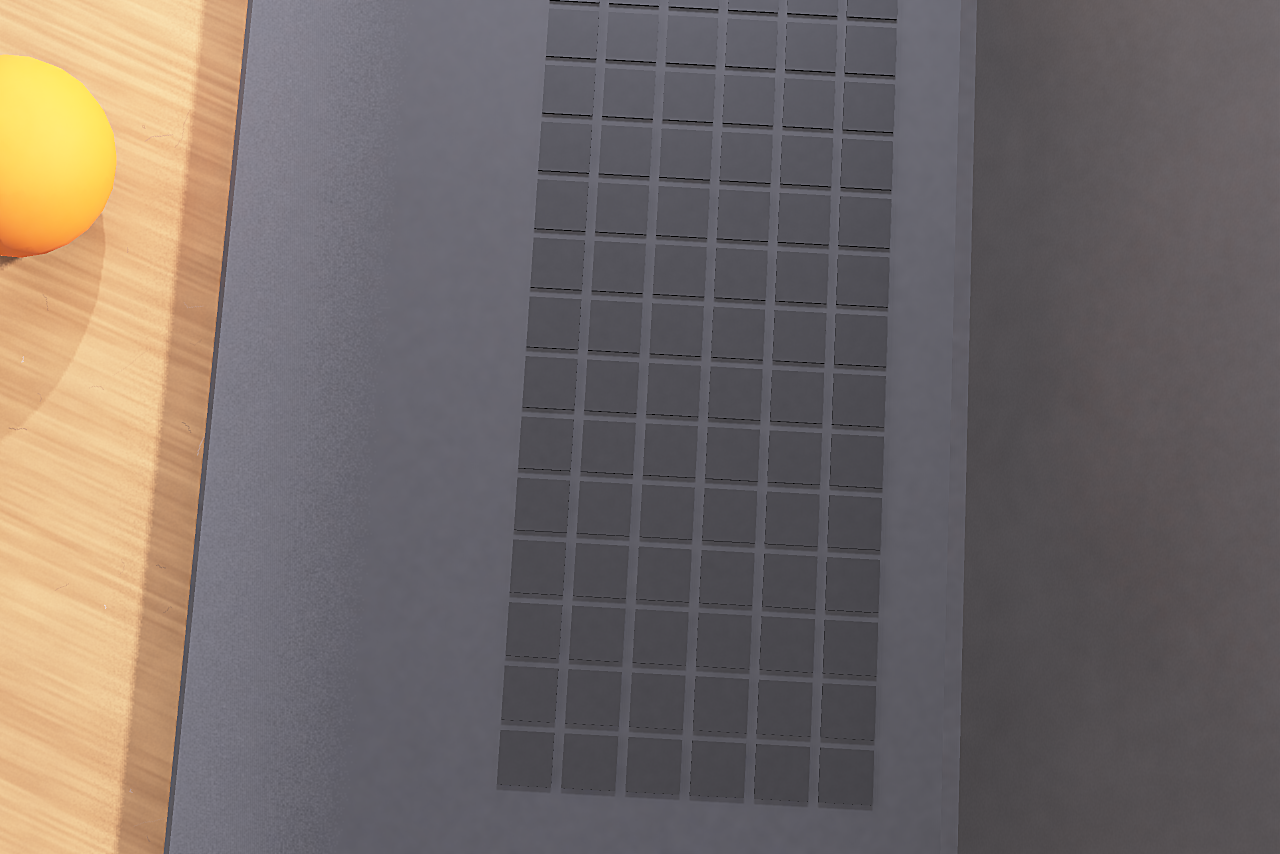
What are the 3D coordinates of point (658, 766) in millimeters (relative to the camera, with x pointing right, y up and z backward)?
(5, -100, -598)

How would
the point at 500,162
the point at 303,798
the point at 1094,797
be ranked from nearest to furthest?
the point at 1094,797, the point at 303,798, the point at 500,162

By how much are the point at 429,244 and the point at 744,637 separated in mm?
156

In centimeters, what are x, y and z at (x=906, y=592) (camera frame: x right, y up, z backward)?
(8.0, -5.0, -61.0)

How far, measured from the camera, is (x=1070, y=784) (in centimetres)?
54.5

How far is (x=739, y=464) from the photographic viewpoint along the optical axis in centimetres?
61.6

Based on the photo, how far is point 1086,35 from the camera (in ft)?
1.917

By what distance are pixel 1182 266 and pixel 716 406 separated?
0.152 meters

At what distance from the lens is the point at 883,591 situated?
2.001 ft

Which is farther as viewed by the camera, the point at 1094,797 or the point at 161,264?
the point at 161,264

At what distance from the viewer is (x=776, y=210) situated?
0.633 metres

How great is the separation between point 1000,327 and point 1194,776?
157 mm

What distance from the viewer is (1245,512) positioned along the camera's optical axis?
19.64 inches

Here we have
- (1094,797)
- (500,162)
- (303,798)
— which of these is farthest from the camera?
(500,162)

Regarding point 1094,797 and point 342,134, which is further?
point 342,134

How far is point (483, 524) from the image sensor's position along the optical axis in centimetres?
61.2

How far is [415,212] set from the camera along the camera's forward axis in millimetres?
632

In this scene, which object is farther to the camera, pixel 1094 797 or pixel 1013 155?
pixel 1013 155

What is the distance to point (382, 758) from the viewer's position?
0.598 meters

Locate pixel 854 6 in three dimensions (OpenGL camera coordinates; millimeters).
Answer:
(69, 134, -646)

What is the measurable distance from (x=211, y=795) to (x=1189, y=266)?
0.316m

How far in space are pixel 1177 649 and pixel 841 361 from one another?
153mm

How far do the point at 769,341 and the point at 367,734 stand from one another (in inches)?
6.71
